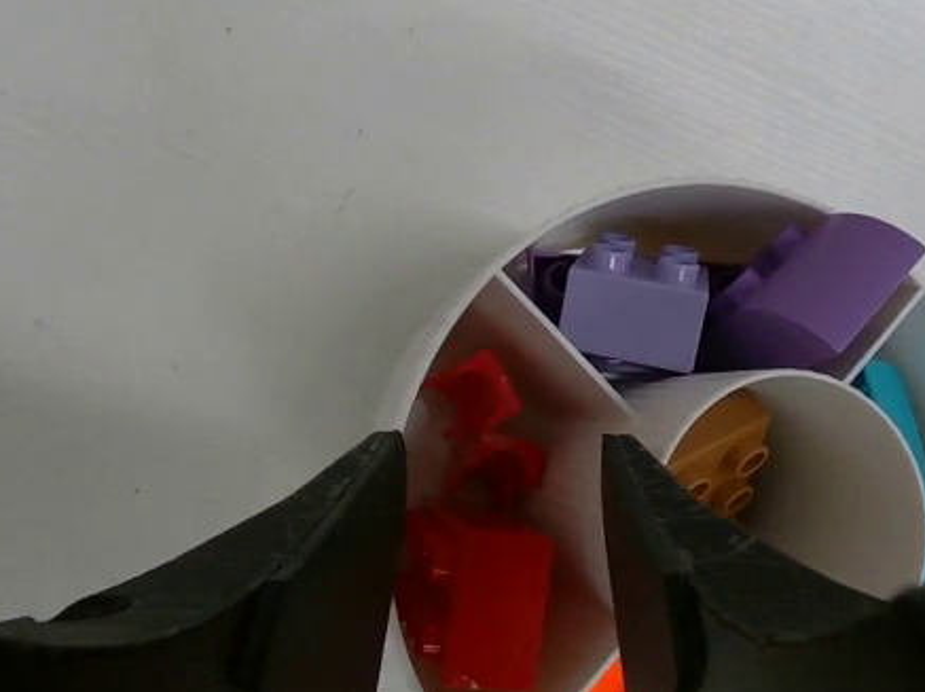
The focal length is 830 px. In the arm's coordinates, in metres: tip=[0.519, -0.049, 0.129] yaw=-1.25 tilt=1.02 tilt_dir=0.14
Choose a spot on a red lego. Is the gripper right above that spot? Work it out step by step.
Red lego: pixel (475, 576)
Where the gripper would land: (459, 450)
Error right in the picture: about -0.001 m
Error up in the picture: about -0.025 m
Picture right, in the arm's axes = (cos(yaw), sin(yaw)) = (cos(-1.25), sin(-1.25)) = (0.315, -0.949)
Picture up, in the arm's axes = (-sin(yaw), cos(yaw)) = (0.949, 0.315)
Move = error right * picture right + error up * picture up = -0.001 * (0.315, -0.949) + (-0.025) * (0.949, 0.315) = (-0.024, -0.007) m
Goal = tip + move = (0.519, -0.049) + (-0.024, -0.007) = (0.495, -0.056) m
Length of the move = sqrt((-0.024)^2 + (-0.007)^2) = 0.025 m
Lined up (within 0.02 m)? 0.025 >= 0.02, so no
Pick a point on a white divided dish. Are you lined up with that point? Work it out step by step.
White divided dish: pixel (851, 519)
Where the gripper would land: (459, 450)
Error right in the picture: about 0.076 m
Error up in the picture: about -0.015 m
Picture right, in the arm's axes = (cos(yaw), sin(yaw)) = (cos(-1.25), sin(-1.25)) = (0.315, -0.949)
Picture up, in the arm's axes = (-sin(yaw), cos(yaw)) = (0.949, 0.315)
Move = error right * picture right + error up * picture up = 0.076 * (0.315, -0.949) + (-0.015) * (0.949, 0.315) = (0.010, -0.077) m
Goal = tip + move = (0.519, -0.049) + (0.010, -0.077) = (0.529, -0.126) m
Length of the move = sqrt(0.010^2 + (-0.077)^2) = 0.078 m
Lined up (within 0.02 m)? 0.078 >= 0.02, so no
